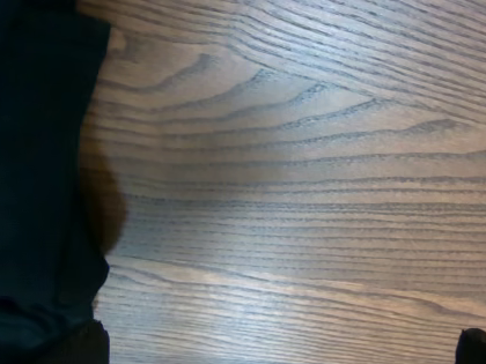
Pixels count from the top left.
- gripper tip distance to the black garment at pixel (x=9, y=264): 15.4 centimetres
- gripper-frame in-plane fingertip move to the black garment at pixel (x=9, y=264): 13.0 centimetres to the left, 2.9 centimetres down
